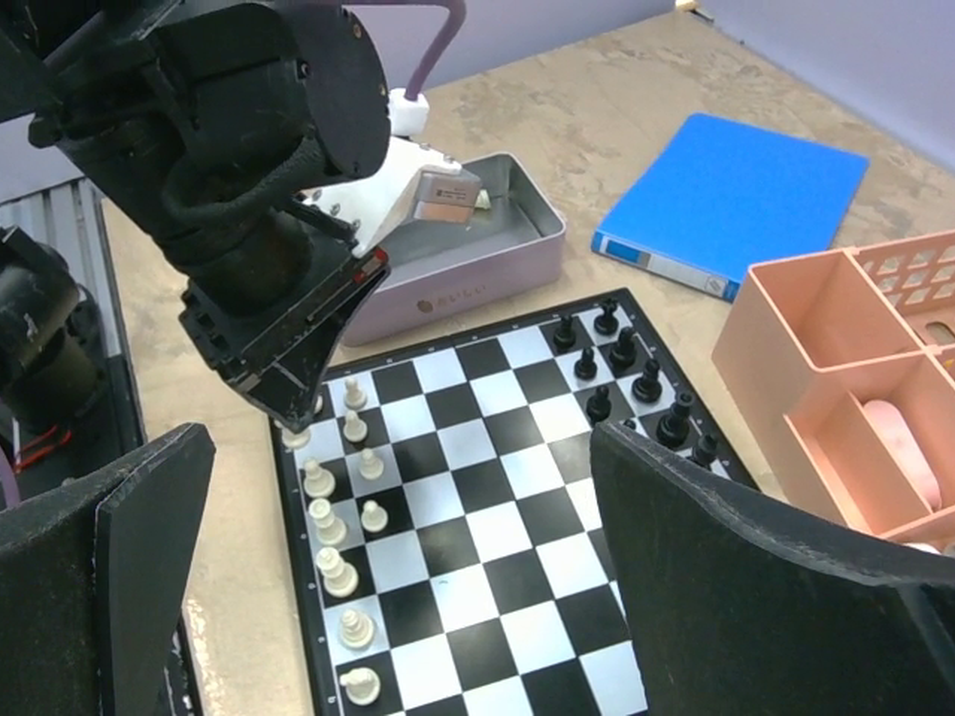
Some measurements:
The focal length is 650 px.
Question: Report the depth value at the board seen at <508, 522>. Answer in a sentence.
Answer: The distance between the camera and the board seen at <508, 522> comes out to 0.389 m.

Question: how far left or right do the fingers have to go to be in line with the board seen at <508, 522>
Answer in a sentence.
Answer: The sideways correction needed to align the end effector with the board seen at <508, 522> is 0.063 m to the right.

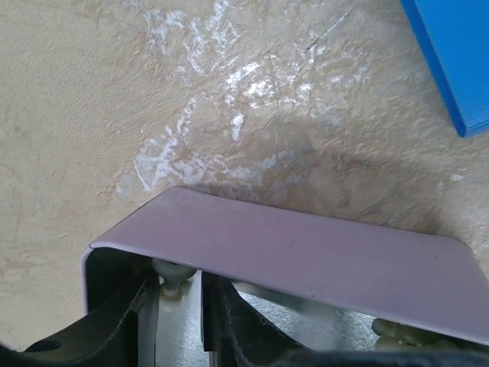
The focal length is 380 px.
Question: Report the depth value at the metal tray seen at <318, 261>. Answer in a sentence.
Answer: The distance between the camera and the metal tray seen at <318, 261> comes out to 0.099 m.

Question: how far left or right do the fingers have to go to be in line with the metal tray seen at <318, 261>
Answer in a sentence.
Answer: The sideways correction needed to align the end effector with the metal tray seen at <318, 261> is 0.038 m to the right.

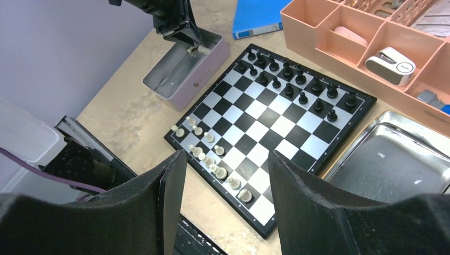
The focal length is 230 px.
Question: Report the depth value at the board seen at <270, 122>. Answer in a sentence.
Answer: The distance between the camera and the board seen at <270, 122> comes out to 0.409 m.

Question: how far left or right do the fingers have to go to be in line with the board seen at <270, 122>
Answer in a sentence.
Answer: The sideways correction needed to align the end effector with the board seen at <270, 122> is 0.075 m to the right.

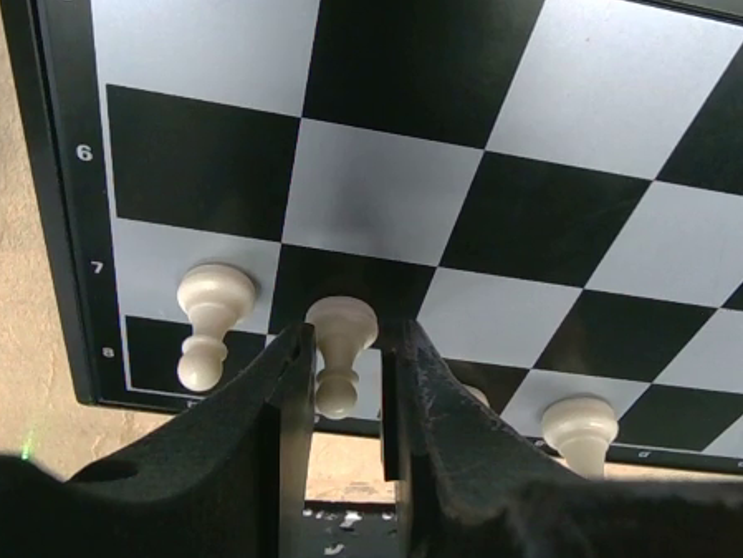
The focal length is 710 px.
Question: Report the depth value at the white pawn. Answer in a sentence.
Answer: The distance between the camera and the white pawn comes out to 0.149 m.

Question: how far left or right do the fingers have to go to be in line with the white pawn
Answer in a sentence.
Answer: The sideways correction needed to align the end effector with the white pawn is 0.004 m to the left.

